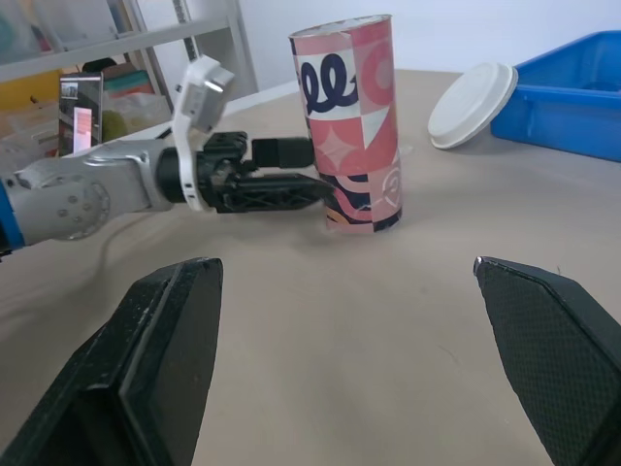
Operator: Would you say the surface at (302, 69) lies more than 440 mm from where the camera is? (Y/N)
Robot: N
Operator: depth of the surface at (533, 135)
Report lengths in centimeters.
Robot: 37.8
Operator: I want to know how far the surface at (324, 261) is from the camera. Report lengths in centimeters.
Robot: 28.3
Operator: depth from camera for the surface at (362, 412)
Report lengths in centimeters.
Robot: 17.6
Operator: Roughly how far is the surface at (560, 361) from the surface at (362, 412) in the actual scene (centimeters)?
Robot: 12.6
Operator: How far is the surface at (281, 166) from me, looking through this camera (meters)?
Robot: 0.341
